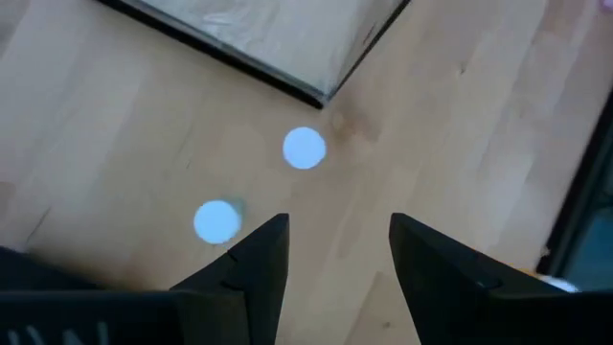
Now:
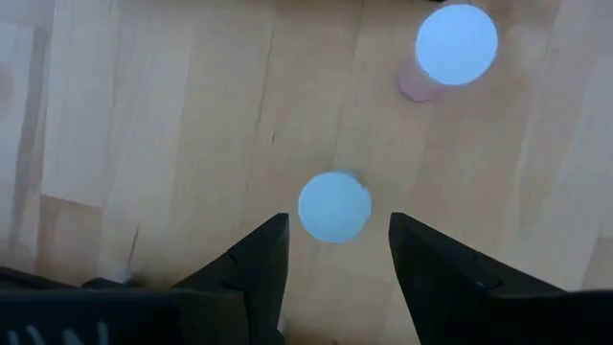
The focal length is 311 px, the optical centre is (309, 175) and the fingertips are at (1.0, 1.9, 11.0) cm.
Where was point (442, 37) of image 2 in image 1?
[296, 143]
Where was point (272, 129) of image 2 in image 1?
[189, 159]
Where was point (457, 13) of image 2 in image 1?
[304, 134]
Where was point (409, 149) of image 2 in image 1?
[281, 196]
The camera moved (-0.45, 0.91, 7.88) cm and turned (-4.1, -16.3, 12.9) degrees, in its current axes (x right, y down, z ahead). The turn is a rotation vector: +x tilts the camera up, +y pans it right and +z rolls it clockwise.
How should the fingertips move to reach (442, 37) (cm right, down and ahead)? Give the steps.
In image 1: (296, 143)
Lens distortion: small
Corrected for the turn = (296, 143) rotated by (4.1, 16.3, -12.9) degrees = (376, 113)
Parallax in y = 113 - 37 = 76 px
Pixels from centre = 113 - 175 = -62 px
Depth = (focal length · move down - pixels from centre · move ahead) / parallax = (311 · 0.91 - (-62) · 7.88) / 76 = (283.01 - (-488.56)) / 76 = 771.57 / 76 = 10.2 cm
Right of the camera = (x - centre x) · depth / focal length = (442 - 309) · 10.2 / 311 = 4.4 cm
Down from the camera = (y - centre y) · depth / focal length = (37 - 175) · 10.2 / 311 = -4.5 cm
Offset = (right, down, depth) - fingertips = (4.4, -4.5, 10.2) - (1.0, 1.9, 11.0) = (3.4, -6.4, -0.8) cm
Between the fingers? no
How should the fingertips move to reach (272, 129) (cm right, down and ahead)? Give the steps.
In image 1: (189, 159)
Lens distortion: small
Corrected for the turn = (189, 159) rotated by (4.1, 16.3, -12.9) degrees = (279, 154)
Parallax in y = 154 - 129 = 25 px
Pixels from centre = 154 - 175 = -21 px
Depth = (focal length · move down - pixels from centre · move ahead) / parallax = (311 · 0.91 - (-21) · 7.88) / 25 = (283.01 - (-165.48)) / 25 = 448.49 / 25 = 17.9 cm
Right of the camera = (x - centre x) · depth / focal length = (272 - 309) · 17.9 / 311 = -2.1 cm
Down from the camera = (y - centre y) · depth / focal length = (129 - 175) · 17.9 / 311 = -2.6 cm
Offset = (right, down, depth) - fingertips = (-2.1, -2.6, 17.9) - (1.0, 1.9, 11.0) = (-3.1, -4.5, 6.9) cm
Between the fingers? no
